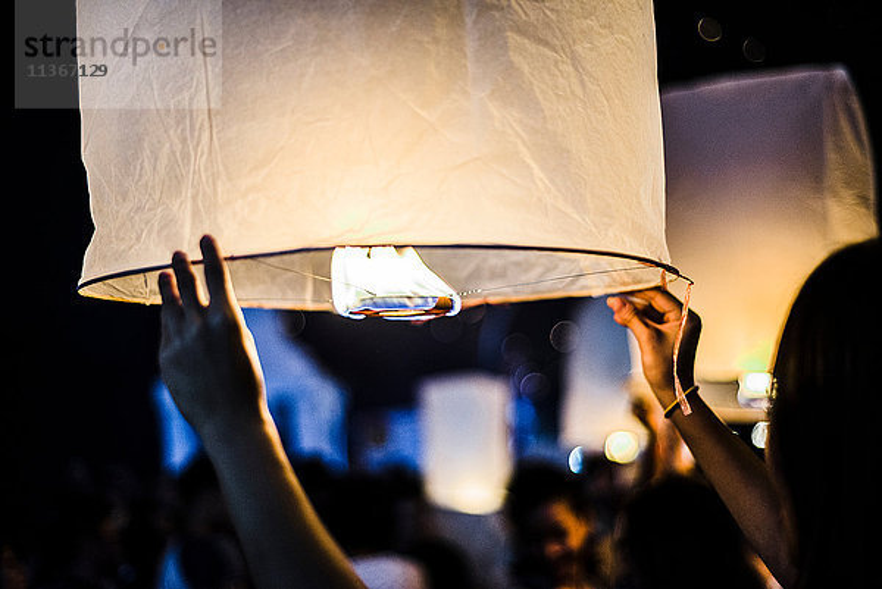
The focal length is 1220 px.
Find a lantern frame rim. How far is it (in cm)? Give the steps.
Position in the image: (328, 248)
Opposite edges: (77, 288), (685, 275)
Apparent size = sqrt((685 - 77)^2 + (288 - 275)^2) = 608 px
Physical size ≈ 57.0 cm
Depth = focal length * physical size / apparent size = 1220 * 57.0 / 608 = 114.4 cm
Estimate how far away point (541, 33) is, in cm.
106.8
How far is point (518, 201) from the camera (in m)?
1.038
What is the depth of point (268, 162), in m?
1.051
